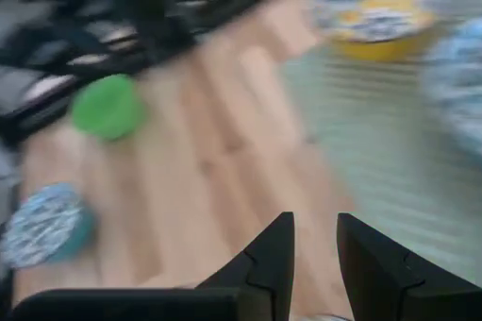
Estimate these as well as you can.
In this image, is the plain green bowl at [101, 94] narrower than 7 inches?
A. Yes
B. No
A
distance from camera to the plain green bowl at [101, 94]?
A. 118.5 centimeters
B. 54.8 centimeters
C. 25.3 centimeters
B
